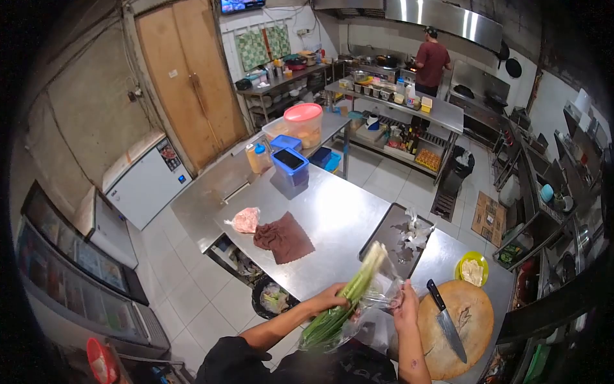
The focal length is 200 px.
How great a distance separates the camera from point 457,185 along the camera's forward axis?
1559mm

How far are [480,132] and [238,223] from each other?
3.044 meters

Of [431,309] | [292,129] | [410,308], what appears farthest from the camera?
[292,129]

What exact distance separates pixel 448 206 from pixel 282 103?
2347mm

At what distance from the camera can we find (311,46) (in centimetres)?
228.9

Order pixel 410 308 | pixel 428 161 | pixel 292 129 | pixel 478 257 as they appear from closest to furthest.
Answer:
pixel 410 308, pixel 478 257, pixel 292 129, pixel 428 161

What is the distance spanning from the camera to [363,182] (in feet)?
6.650

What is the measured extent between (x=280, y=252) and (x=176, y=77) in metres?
1.905

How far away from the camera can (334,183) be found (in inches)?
39.81

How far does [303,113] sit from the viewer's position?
45.98 inches

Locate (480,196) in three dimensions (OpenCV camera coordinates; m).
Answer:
(1.876, 0.042, 1.540)

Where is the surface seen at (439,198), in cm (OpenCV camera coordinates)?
(132.0, 6.5, 167.0)

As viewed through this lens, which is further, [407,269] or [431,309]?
[407,269]

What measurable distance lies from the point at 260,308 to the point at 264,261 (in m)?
0.617

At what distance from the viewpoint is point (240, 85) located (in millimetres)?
1964

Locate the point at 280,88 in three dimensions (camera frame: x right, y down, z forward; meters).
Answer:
(-0.367, -1.376, 2.384)

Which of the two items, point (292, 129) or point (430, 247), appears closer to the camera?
point (430, 247)

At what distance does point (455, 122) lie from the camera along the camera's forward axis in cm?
129.8

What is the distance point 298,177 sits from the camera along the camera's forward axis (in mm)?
972

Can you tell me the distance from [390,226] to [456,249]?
0.332m

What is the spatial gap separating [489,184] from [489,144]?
73.1 centimetres

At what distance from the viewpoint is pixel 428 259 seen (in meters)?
0.652

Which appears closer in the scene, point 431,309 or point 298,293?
point 431,309
